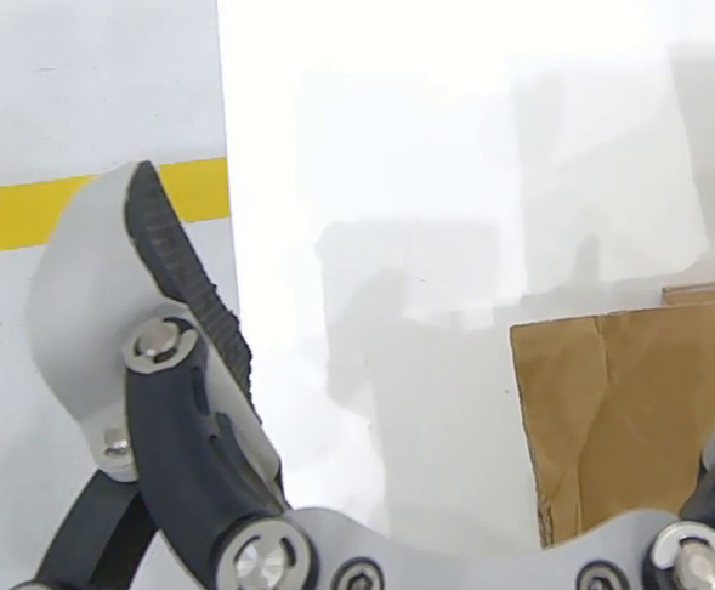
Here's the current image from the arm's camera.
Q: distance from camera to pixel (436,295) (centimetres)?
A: 26.7 centimeters from the camera.
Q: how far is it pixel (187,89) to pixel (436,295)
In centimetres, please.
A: Estimated: 85.2 centimeters.
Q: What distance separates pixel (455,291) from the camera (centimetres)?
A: Somewhere near 26.6 centimeters.
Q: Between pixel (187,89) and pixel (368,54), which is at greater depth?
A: That would be pixel (187,89).
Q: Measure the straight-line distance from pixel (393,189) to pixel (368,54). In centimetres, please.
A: Somewhere around 7.0 centimeters.
